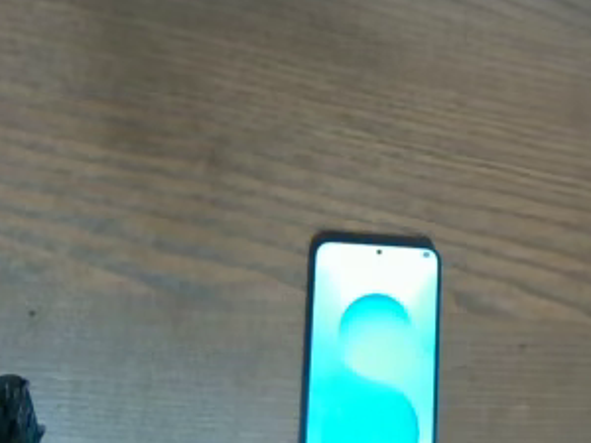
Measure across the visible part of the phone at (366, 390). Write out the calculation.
Real size ~ 7.4 cm
Endpoints: (303, 389), (435, 392)
Apparent size = sqrt((435 - 303)**2 + (392 - 389)**2) = 132 px
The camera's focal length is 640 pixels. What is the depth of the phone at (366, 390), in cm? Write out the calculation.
Distance from the camera = focal length * real size / apparent size = 640 * 7.4 / 132 = 35.9 cm
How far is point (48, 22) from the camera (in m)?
0.318
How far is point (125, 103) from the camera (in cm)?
32.5
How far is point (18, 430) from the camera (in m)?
0.093
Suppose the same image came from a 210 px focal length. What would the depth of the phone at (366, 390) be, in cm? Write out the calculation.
Distance from the camera = focal length * real size / apparent size = 210 * 7.4 / 132 = 11.8 cm
